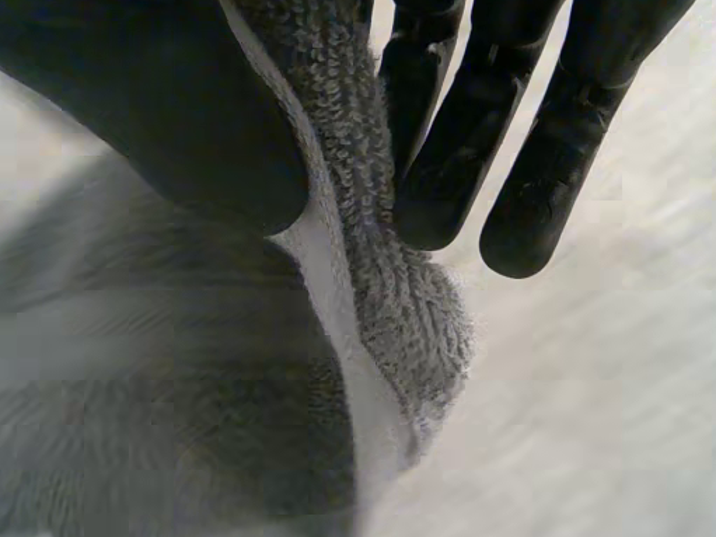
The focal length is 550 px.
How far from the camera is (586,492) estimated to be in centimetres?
48.0

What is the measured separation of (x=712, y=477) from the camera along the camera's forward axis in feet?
1.544

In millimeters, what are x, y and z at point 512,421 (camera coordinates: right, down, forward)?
(140, 139, 506)

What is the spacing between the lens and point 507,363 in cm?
52.3

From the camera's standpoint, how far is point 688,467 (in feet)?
1.560

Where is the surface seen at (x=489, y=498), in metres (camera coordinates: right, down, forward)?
(0.116, 0.203, 0.489)

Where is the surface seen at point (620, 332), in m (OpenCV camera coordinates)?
(0.244, 0.060, 0.517)

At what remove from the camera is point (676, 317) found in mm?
514

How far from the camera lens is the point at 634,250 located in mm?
538

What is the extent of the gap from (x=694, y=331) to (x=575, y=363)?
11.1 centimetres

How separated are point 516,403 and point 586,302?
0.388 feet

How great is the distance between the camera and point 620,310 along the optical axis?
522 mm

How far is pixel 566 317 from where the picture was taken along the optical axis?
0.528 meters

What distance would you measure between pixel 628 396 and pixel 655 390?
0.024 meters

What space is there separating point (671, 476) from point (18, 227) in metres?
0.717

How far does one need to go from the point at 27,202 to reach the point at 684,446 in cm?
73.0

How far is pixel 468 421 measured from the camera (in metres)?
0.511

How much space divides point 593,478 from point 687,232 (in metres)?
0.252
